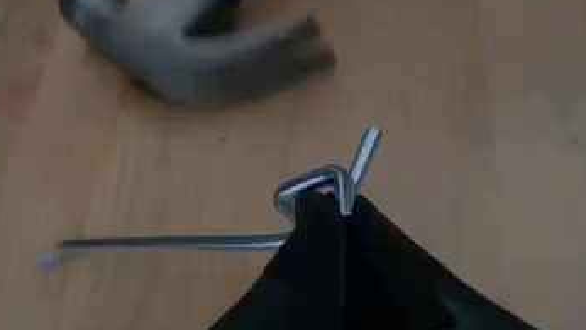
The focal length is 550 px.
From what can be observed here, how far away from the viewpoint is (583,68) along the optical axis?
0.151 meters

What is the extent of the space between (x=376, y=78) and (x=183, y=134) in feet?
0.223

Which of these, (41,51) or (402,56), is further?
(41,51)

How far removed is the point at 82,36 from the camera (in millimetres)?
229

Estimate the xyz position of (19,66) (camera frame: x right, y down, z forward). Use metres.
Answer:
(-0.120, -0.043, 0.235)

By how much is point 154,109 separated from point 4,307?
3.27 inches

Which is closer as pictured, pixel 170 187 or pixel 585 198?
pixel 585 198

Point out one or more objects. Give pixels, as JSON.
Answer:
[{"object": "thin wire hook", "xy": [226, 242]}]

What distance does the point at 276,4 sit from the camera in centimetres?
20.0

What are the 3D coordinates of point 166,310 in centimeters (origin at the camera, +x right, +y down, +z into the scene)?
(-3.7, 4.2, 16.3)

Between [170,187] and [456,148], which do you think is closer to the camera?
[456,148]

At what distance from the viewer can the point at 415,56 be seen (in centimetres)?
17.1

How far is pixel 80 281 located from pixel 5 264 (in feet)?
0.113

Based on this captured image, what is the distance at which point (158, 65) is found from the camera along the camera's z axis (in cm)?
17.7

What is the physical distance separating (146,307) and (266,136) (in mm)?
64

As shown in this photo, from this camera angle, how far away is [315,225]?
90 mm

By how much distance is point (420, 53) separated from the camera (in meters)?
0.171

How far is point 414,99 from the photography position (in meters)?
0.165
